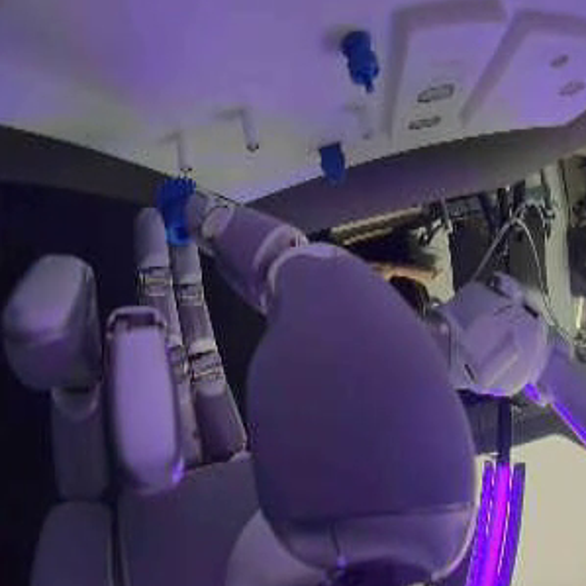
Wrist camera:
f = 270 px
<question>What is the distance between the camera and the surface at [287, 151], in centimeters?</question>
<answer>20.0 centimeters.</answer>
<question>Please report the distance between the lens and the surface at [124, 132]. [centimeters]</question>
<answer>11.2 centimeters.</answer>
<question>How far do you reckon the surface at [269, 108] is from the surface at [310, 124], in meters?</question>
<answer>0.038 meters.</answer>
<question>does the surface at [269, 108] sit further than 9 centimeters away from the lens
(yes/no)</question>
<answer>Yes.</answer>
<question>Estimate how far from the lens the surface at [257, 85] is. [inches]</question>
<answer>4.7 inches.</answer>
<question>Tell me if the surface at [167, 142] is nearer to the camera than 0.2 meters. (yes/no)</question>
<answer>Yes.</answer>
